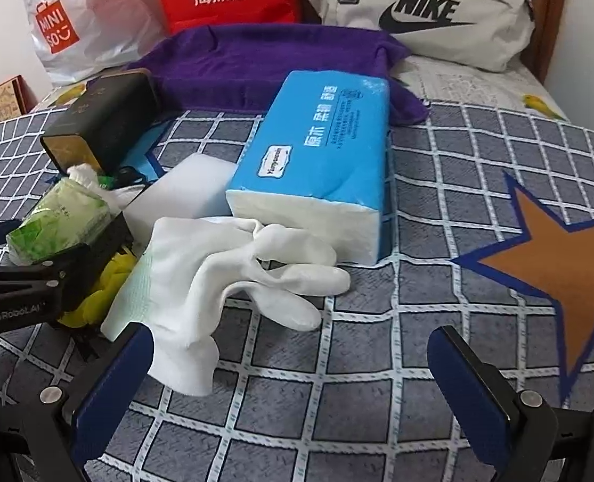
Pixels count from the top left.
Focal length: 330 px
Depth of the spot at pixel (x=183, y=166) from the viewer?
23 centimetres

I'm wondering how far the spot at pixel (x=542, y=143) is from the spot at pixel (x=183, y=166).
35 centimetres

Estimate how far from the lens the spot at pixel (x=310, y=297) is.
19 centimetres

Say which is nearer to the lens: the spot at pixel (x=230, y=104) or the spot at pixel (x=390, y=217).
The spot at pixel (x=390, y=217)

